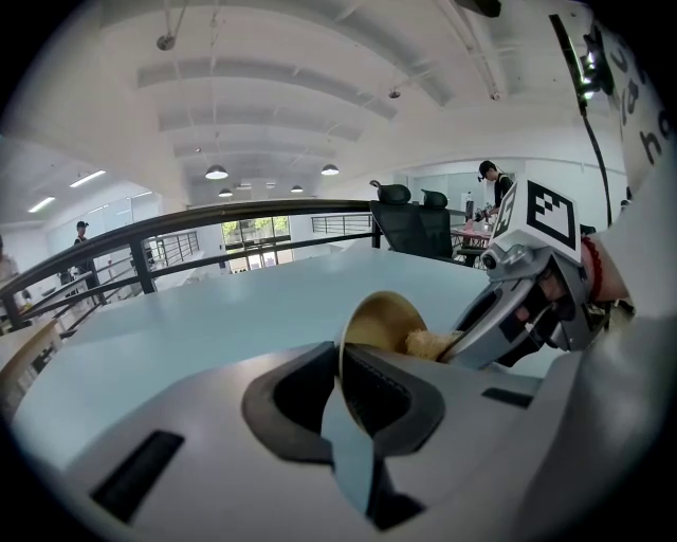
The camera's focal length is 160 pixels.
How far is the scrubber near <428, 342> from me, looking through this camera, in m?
0.12

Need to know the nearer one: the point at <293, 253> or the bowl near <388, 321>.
bowl near <388, 321>

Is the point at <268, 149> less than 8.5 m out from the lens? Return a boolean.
true

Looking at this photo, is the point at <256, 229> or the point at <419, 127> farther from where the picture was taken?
point at <256, 229>

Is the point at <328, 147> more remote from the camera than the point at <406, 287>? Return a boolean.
true

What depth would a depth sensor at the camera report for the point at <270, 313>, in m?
0.29

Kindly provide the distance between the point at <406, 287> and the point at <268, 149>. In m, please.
5.72

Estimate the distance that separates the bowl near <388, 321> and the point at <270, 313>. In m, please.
0.24

